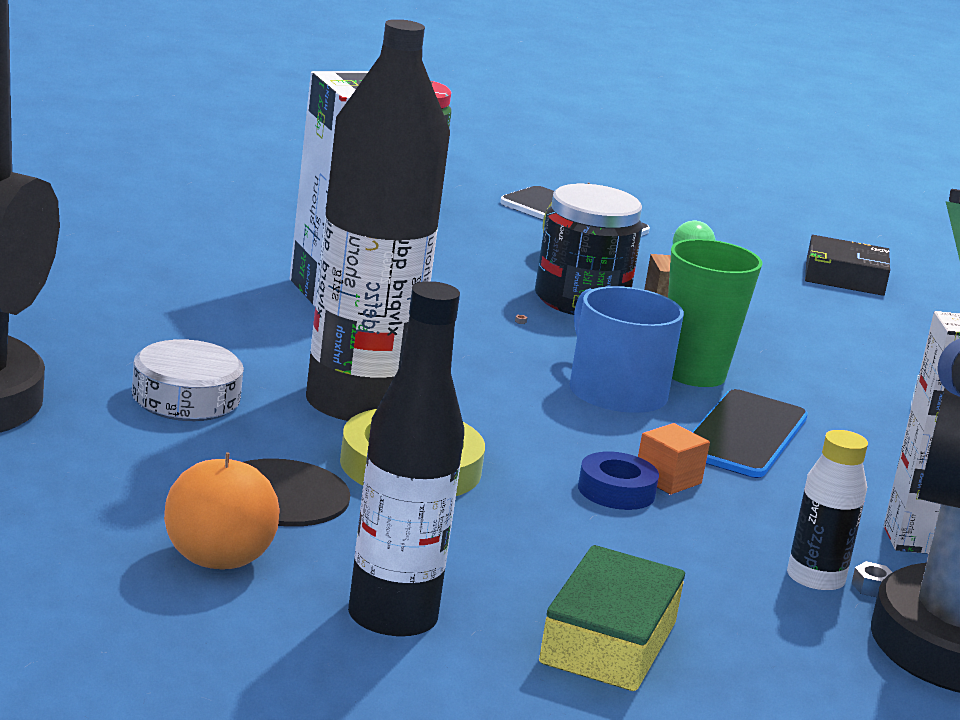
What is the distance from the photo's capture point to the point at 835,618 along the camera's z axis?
144.8 centimetres

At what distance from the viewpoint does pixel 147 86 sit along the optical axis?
2.389 m

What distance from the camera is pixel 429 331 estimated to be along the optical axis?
4.200 ft

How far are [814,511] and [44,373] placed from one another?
1.930ft

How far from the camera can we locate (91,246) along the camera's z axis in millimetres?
1907

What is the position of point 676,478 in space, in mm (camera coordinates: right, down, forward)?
(150, 91, 1588)

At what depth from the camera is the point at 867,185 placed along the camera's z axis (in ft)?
7.895

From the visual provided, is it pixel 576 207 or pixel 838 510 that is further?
pixel 576 207

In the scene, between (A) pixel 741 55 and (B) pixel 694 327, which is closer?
(B) pixel 694 327

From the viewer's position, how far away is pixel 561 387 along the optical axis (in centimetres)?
175.3

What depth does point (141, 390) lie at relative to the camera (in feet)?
5.248

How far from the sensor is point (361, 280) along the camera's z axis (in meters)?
1.590

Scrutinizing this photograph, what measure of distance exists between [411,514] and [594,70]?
4.908 ft

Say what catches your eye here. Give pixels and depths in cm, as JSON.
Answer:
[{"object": "jar", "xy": [587, 243], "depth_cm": 187.5}, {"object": "sponge", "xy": [612, 617], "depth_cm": 132.5}]

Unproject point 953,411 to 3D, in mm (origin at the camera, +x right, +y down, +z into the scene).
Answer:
(305, 33, 1335)

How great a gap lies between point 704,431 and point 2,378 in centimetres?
55.9

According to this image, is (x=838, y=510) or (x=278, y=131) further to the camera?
(x=278, y=131)

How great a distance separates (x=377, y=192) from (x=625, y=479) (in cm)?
28.6
